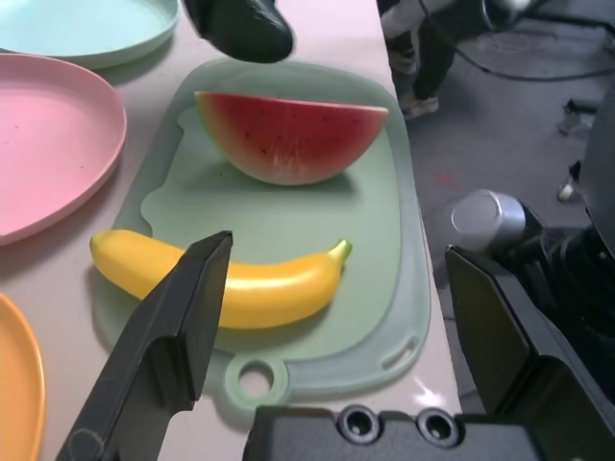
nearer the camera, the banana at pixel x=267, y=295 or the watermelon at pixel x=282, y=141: The banana
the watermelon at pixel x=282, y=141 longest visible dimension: 4.3 inches
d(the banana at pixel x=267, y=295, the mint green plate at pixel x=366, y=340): 2.8 inches
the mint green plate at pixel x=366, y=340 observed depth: 9.1 inches
